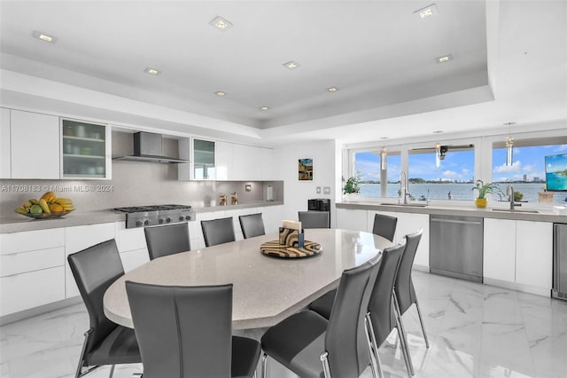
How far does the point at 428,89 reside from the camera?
3289mm

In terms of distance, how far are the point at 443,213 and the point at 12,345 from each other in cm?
474

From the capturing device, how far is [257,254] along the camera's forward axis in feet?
7.20

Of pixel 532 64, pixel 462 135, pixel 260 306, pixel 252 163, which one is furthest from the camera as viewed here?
pixel 252 163

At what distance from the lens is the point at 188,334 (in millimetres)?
1044

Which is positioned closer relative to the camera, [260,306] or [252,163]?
[260,306]

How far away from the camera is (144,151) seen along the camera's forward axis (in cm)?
384

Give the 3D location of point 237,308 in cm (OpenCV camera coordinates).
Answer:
(-19, 51, 123)

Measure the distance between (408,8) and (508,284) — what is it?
11.3 feet

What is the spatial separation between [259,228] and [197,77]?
1.83m

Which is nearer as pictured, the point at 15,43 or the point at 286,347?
the point at 286,347

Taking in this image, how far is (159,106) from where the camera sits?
11.5ft

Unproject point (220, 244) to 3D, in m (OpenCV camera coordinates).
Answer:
(-0.58, 0.51, 2.66)

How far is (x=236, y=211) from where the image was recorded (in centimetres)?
487

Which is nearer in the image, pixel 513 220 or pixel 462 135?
pixel 513 220

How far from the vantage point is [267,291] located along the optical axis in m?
1.42

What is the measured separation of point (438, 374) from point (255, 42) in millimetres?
2812

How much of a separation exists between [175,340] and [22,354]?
210 centimetres

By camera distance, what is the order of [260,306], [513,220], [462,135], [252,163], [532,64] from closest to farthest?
1. [260,306]
2. [532,64]
3. [513,220]
4. [462,135]
5. [252,163]

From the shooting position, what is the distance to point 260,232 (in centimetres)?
344

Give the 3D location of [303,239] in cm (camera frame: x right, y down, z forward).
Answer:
(16, 39, 225)

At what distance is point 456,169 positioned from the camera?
14.8 feet

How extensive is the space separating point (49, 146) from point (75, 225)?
869mm
